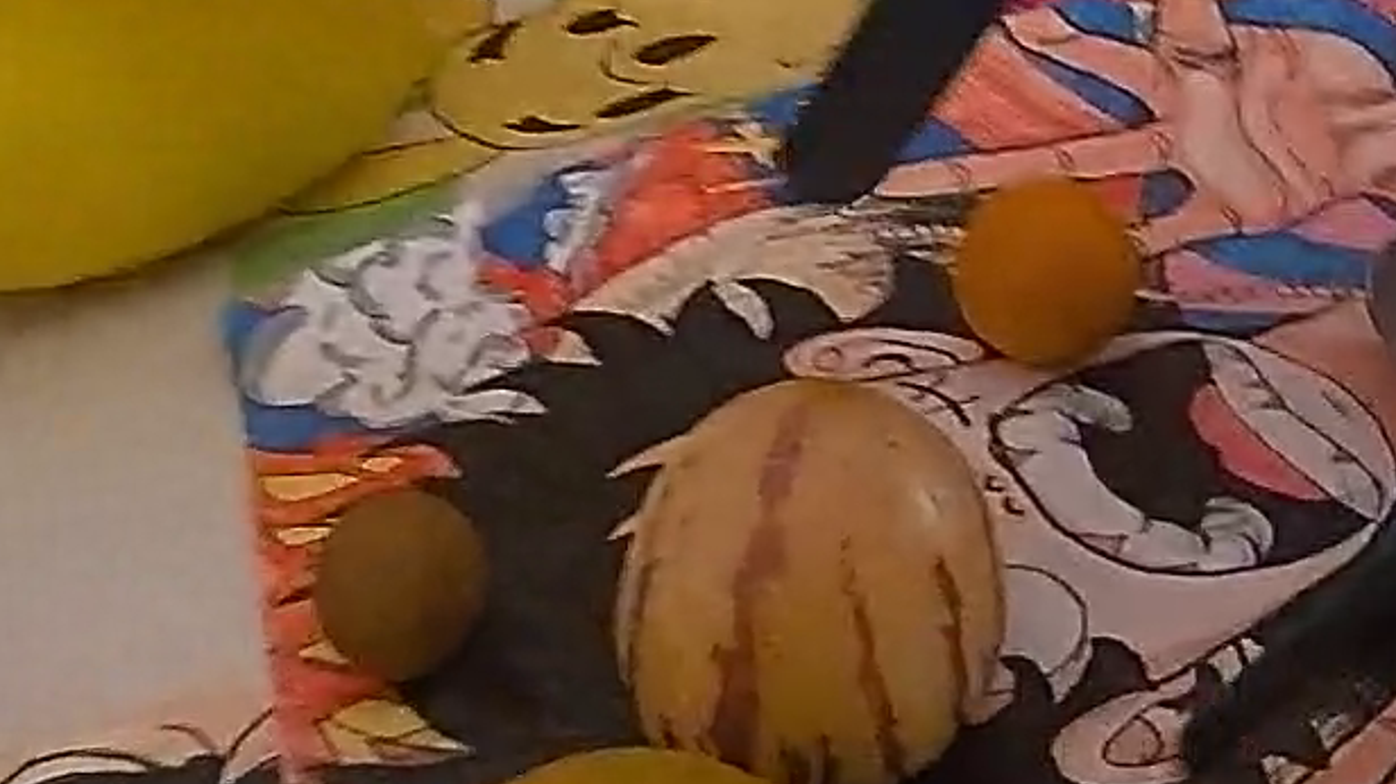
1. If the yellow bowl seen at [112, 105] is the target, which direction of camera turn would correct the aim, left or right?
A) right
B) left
B
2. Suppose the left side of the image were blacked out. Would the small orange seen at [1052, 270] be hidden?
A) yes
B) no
B
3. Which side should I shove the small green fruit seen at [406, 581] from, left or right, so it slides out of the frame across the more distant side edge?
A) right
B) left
B
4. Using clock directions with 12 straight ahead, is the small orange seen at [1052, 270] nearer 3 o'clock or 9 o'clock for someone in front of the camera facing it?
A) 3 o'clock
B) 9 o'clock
B
